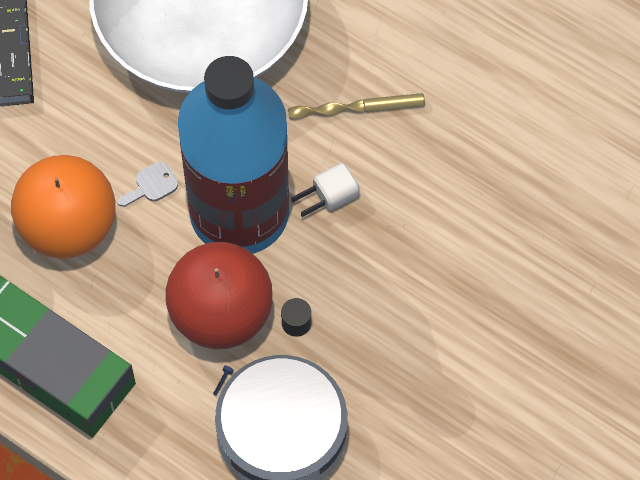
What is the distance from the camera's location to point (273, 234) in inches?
56.62

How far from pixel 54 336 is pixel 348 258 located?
0.208m

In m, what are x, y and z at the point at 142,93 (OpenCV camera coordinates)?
(-0.125, -0.103, 1.497)

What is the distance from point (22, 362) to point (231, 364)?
13.9 cm

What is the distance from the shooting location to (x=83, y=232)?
1401 mm

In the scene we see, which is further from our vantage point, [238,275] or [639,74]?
[639,74]

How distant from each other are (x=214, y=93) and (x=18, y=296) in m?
0.215

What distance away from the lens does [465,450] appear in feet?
4.560

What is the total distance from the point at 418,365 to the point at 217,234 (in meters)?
0.160

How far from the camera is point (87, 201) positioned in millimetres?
1398

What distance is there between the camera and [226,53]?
150.6 centimetres

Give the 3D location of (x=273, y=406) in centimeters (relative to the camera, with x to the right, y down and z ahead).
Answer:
(-3.0, 10.7, 136.5)

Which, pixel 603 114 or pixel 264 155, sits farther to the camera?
pixel 603 114

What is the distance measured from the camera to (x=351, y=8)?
152.6 centimetres

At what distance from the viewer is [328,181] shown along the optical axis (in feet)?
4.749

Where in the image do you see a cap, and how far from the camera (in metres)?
(296, 317), 1.407 metres

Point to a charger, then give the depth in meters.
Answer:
[331, 189], 1.445 meters

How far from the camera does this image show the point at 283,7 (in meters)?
1.507
